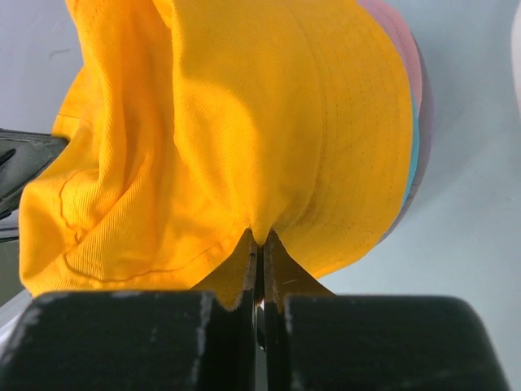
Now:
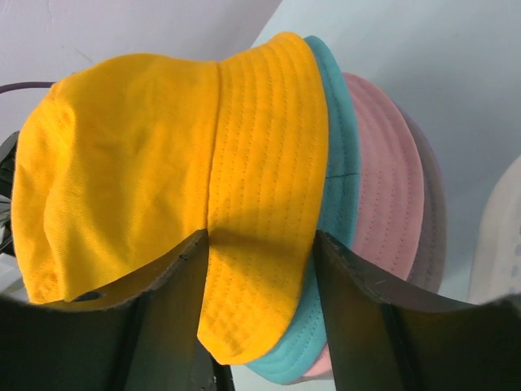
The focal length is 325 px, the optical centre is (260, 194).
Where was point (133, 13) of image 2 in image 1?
out of view
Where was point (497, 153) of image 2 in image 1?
[467, 23]
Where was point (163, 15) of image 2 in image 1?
out of view
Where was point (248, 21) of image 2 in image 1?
out of view
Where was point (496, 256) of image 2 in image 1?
out of view
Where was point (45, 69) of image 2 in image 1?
out of view
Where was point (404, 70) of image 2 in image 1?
out of view
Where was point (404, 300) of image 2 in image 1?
on the gripper
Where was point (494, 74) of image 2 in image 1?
out of view
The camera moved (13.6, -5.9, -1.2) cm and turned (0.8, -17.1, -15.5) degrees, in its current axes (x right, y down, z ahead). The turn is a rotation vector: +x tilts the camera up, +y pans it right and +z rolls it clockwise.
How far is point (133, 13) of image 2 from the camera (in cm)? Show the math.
Match in image 1: out of view, so can't triangulate
Depth ~ 53.5 cm
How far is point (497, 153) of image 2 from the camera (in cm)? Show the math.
Match in image 1: (467, 23)
Lens distortion: small
With the camera's turn undone = (467, 23) rotated by (-0.8, 17.1, 15.5) degrees = (696, 70)
Parallax in x = 696 - 497 = 199 px
Pixels from centre = 696 - 260 = 436 px
Depth = (focal length * move right - pixels from centre * move ahead) / parallax = (325 * 13.6 - 436 * (-1.2)) / 199 = (4420 - (-523.2)) / 199 = 4943.2 / 199 = 24.8 cm
